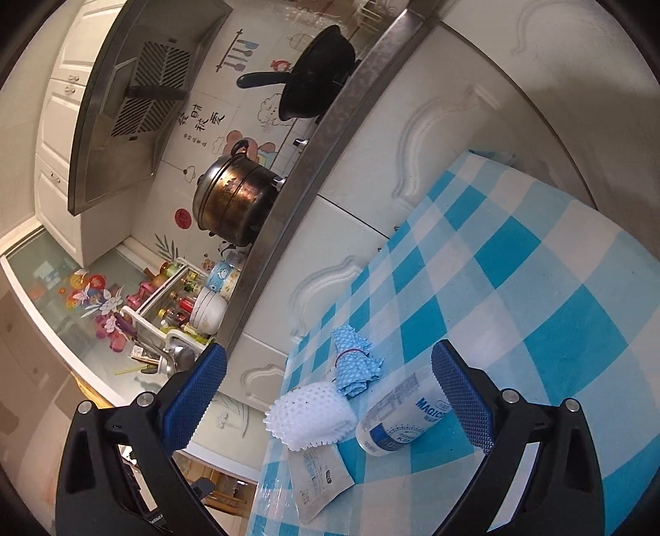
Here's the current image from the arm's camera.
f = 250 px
**Question:** Kindly provide the distance between pixel (300, 323) and pixel (243, 142).
A: 52 cm
B: 89 cm
**Answer:** A

**Question:** How much more distant from the viewpoint is pixel (235, 341) than pixel (548, 268)?
A: 26 cm
B: 53 cm
**Answer:** B

**Question:** Pixel (300, 323) vs pixel (242, 461): is the first one farther from the camera?
A: Yes
B: No
**Answer:** B

**Question:** What's the depth of pixel (243, 142) in this frame?
A: 62 cm
B: 615 cm
C: 133 cm
D: 286 cm
**Answer:** A

**Question:** Give me the direct distance from pixel (242, 461) to pixel (396, 183).
A: 105 cm
B: 157 cm
**Answer:** A

